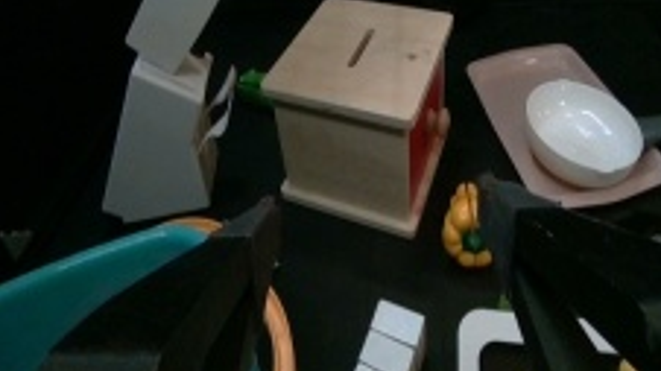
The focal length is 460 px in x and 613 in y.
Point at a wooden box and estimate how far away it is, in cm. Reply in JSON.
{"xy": [358, 97], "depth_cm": 36.1}
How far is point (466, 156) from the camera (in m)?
0.458
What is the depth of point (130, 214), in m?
0.422
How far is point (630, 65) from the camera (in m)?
0.529
